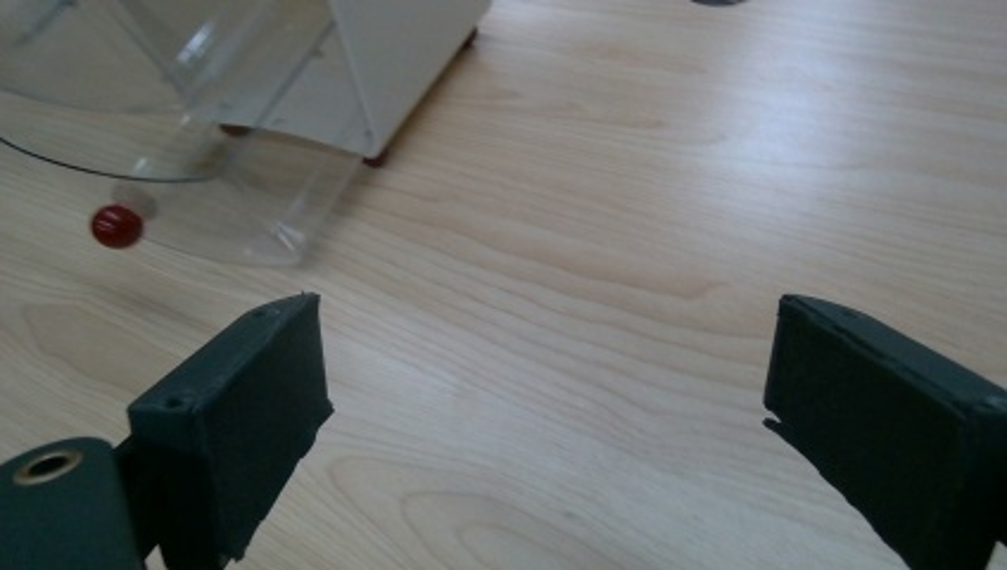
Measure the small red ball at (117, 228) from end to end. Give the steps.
Physical size ≈ 1.6 cm
Endpoints: (117, 205), (117, 248)
Apparent size = 248 - 205 = 43 px
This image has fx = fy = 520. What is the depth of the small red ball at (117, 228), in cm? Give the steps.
Distance from the camera = focal length · physical size / apparent size = 520 · 1.6 / 43 = 19.3 cm
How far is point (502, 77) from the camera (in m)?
0.313
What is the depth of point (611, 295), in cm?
21.3
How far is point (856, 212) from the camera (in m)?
0.228
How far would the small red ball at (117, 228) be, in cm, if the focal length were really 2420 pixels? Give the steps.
Distance from the camera = focal length · physical size / apparent size = 2420 · 1.6 / 43 = 90.0 cm
